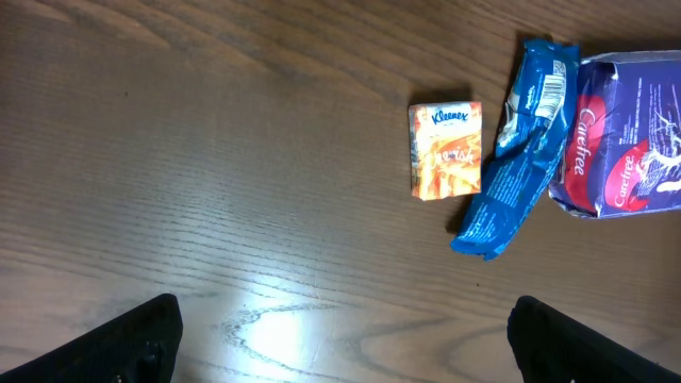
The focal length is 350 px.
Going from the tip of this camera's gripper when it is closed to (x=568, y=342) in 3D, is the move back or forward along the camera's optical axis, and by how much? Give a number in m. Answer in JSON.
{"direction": "back", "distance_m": 0.023}

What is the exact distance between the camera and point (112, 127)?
0.805 feet

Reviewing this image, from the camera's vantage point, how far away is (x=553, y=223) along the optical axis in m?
0.337

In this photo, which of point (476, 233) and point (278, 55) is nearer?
point (278, 55)

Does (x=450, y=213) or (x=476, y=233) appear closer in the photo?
(x=476, y=233)

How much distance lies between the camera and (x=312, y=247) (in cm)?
29.4

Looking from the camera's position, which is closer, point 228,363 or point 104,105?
point 104,105

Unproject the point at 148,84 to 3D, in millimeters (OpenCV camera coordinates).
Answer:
(-139, -77, 244)

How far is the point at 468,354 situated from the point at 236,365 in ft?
0.750

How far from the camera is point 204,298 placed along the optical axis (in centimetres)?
28.6

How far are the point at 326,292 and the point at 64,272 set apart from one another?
8.05 inches

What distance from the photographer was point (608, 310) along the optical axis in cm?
37.6

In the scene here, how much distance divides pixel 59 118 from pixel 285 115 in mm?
157

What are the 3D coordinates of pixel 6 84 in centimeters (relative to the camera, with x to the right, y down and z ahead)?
(-22.5, -7.2, 22.9)

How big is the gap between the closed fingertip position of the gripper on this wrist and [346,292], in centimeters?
22.2

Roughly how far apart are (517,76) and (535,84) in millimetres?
18

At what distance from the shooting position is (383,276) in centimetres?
31.4

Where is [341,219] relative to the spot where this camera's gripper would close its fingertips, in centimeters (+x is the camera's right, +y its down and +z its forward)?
(-0.1, -1.0, 19.9)

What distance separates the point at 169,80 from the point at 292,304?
0.669 feet

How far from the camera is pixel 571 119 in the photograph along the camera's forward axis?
27.4cm

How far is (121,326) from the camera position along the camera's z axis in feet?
0.242

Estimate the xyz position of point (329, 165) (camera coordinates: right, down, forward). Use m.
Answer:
(-0.012, -0.022, 0.282)

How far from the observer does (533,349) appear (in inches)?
3.34

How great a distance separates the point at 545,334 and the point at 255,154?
230mm

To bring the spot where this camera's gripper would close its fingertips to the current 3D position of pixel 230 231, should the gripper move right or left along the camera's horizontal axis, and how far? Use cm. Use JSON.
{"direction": "left", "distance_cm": 9.0}
